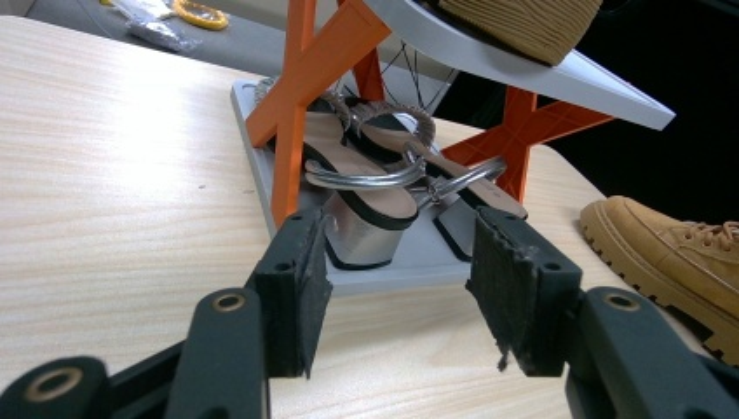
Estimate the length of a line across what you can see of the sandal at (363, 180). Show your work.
True size ≈ 6.3 cm
Edges: (307, 180), (417, 180)
Size in pixels = 417 - 307 = 110 px
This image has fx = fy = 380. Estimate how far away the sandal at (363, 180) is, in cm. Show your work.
Distance = focal length × true size / size in pixels = 380 × 6.3 / 110 = 21.8 cm
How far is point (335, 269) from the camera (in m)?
0.253
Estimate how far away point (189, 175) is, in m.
0.273
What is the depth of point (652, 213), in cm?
44.7
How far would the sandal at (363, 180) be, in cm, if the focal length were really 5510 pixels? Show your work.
Distance = focal length × true size / size in pixels = 5510 × 6.3 / 110 = 315.6 cm
